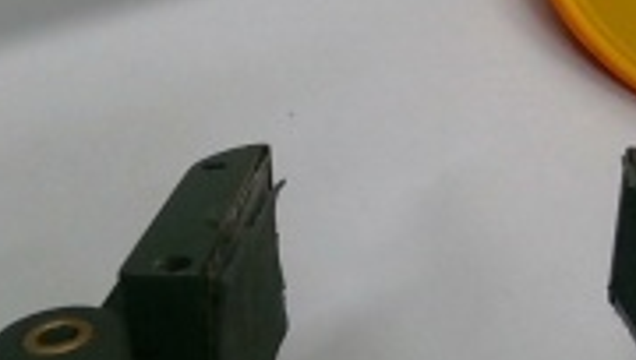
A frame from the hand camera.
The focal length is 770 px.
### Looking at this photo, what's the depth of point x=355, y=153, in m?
Approximately 0.158 meters.

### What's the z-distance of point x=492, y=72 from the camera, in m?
The camera is 0.178 meters from point x=492, y=72.

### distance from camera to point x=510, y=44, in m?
0.185 meters, roughly.

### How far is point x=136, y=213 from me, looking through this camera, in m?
Looks like 0.143 meters.

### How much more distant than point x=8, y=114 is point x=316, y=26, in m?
Just about 0.026 meters.

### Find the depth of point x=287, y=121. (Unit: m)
Maybe 0.161 meters.

